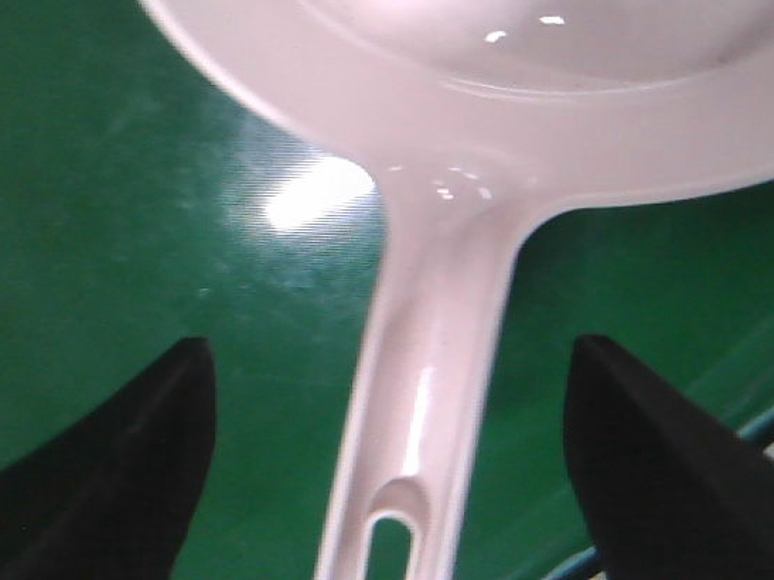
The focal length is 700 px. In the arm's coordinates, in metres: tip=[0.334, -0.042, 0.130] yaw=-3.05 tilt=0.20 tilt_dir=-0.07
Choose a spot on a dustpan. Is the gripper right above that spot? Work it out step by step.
Dustpan: pixel (429, 381)
Spot straight below the gripper: (423, 294)
Gap right in the picture ~ 0.002 m
Gap up in the picture ~ -0.020 m
Picture right, in the arm's axes = (cos(yaw), sin(yaw)) = (cos(-3.05), sin(-3.05)) = (-0.996, -0.091)
Picture up, in the arm's axes = (-sin(yaw), cos(yaw)) = (0.091, -0.996)
Move = gap right * picture right + gap up * picture up = 0.002 * (-0.996, -0.091) + (-0.020) * (0.091, -0.996) = (-0.004, 0.020) m
Target = tip + move = (0.334, -0.042) + (-0.004, 0.020) = (0.330, -0.022) m
Distance to move = sqrt((-0.004)**2 + 0.020**2) = 0.02040 m
Lined up (within 0.02 m)? 0.02040 >= 0.02, so no
